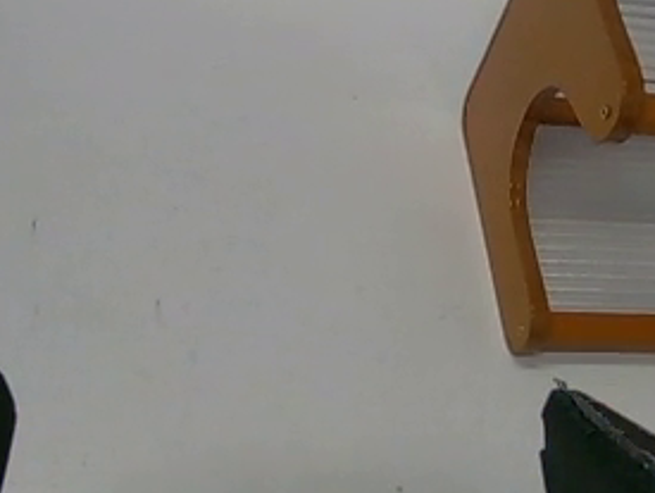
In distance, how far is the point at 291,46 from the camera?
2.101 feet

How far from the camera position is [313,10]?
663 mm

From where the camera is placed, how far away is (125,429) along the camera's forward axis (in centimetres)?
46.8

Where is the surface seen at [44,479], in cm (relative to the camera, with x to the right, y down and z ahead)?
(-13.8, 11.4, 44.6)

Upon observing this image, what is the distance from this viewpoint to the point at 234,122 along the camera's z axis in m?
0.595

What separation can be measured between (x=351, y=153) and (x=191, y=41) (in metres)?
0.134

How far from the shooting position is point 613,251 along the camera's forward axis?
1.936ft

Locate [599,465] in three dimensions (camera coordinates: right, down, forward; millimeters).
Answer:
(35, 28, 120)

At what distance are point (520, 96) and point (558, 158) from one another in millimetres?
104

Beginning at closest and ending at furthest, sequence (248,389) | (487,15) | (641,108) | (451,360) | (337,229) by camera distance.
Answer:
(641,108)
(248,389)
(451,360)
(337,229)
(487,15)

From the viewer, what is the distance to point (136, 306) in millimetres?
509

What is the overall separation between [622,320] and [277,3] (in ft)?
1.051

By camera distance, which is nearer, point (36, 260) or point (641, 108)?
point (641, 108)

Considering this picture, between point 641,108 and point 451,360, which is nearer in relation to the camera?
point 641,108

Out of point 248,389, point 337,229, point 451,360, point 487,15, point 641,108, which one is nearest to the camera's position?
point 641,108

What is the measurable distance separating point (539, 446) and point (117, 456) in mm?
225

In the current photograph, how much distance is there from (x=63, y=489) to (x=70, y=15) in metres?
0.324

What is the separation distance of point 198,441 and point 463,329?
0.549ft

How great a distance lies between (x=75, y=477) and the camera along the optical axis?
450 mm

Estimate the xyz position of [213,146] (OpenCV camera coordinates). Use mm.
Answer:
(-71, -61, 580)

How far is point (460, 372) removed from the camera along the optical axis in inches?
20.59

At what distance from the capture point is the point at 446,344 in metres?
0.531
